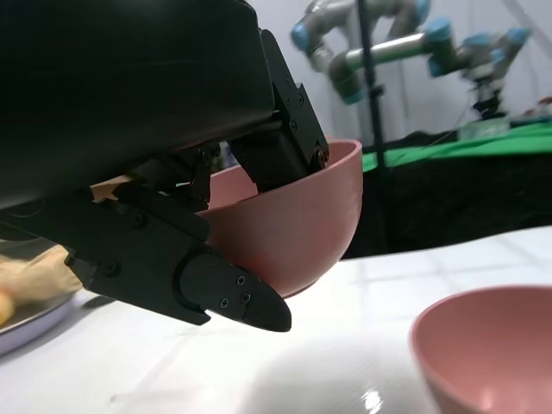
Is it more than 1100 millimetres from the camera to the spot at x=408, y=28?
yes
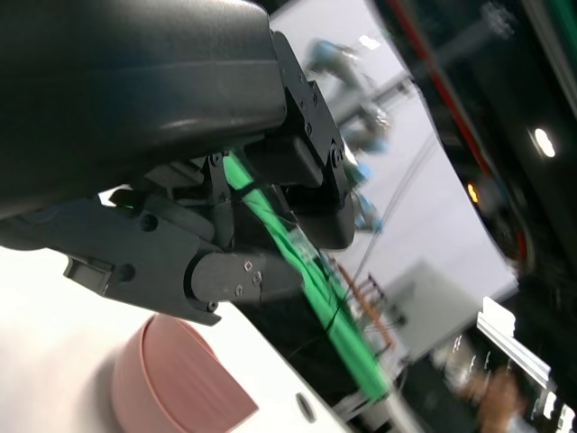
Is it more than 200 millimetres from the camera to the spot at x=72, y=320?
yes
